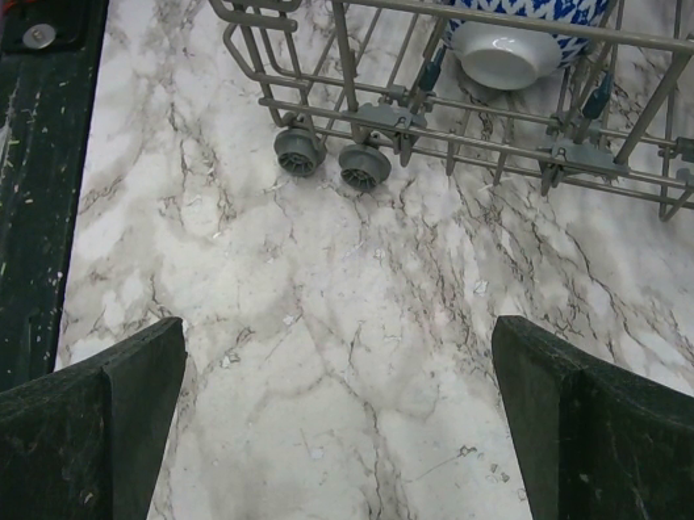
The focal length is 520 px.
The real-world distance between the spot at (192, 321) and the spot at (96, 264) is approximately 3.4 inches.
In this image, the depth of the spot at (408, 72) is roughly 16.0 inches.
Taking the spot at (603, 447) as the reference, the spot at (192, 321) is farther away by 9.9 inches.
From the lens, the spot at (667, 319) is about 12.0 inches away.
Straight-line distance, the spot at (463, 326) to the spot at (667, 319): 4.8 inches.
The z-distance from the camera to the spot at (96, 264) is 14.2 inches.
